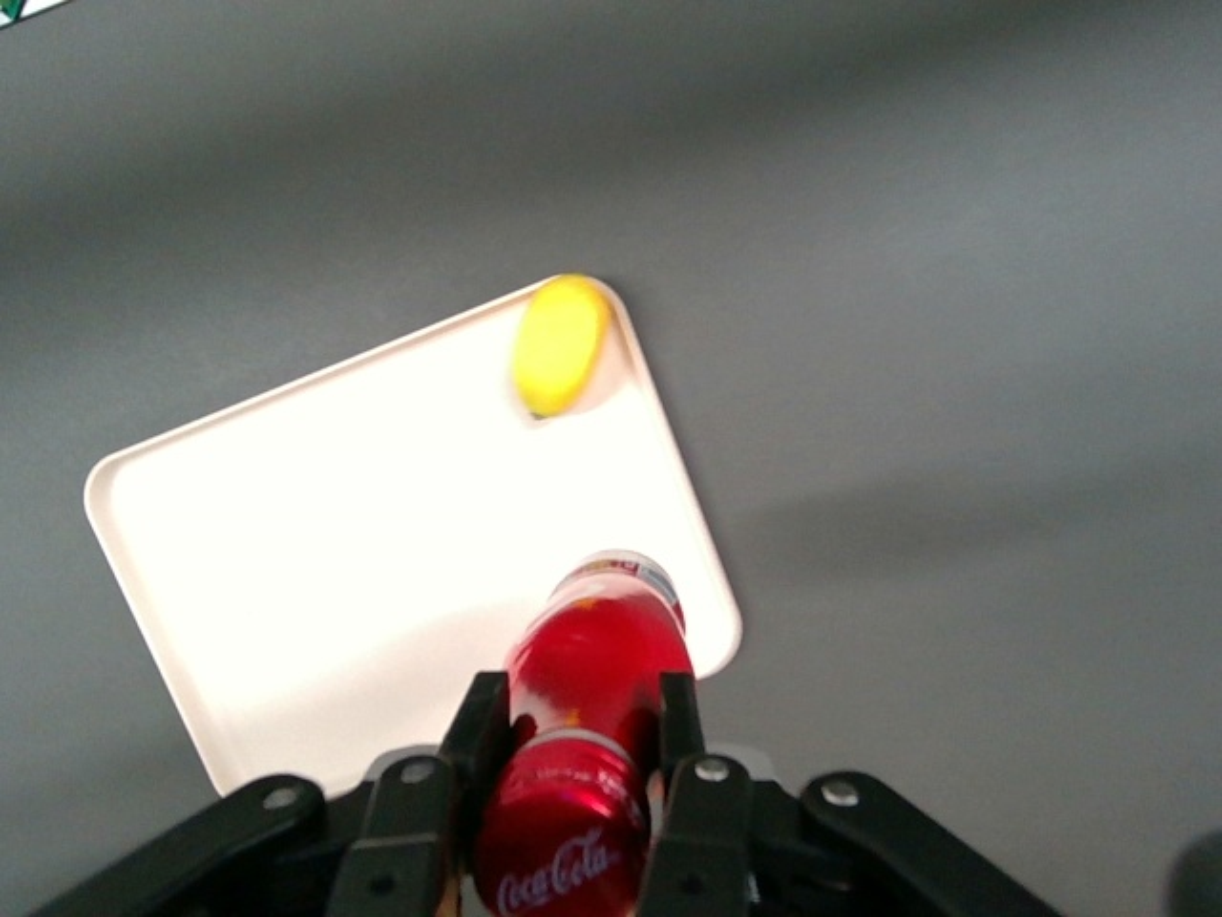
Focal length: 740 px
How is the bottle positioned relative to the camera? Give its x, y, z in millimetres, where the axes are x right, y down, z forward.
(-9, 59, 113)
